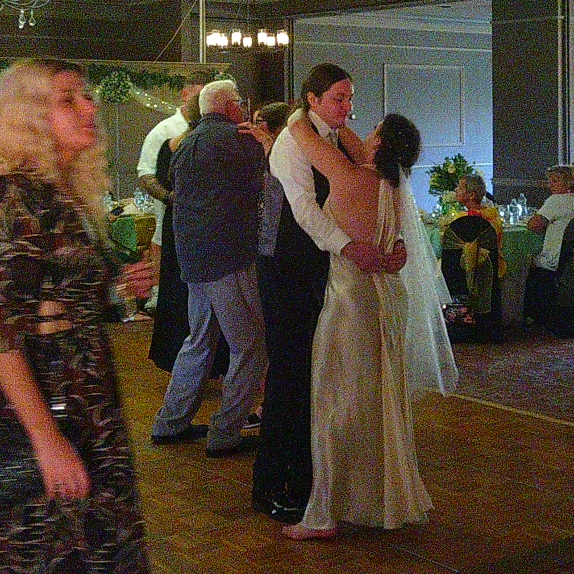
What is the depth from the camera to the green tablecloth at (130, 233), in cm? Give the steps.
Edge pixels: (109, 231), (155, 231)
Real span parallel to the image plane ≈ 34.1 cm
Apparent span = 155 − 109 = 46 px
Focal length ≈ 1180 px
Depth = focal length × real span ÷ apparent span = 1180 × 34.1 ÷ 46 = 874.7 cm
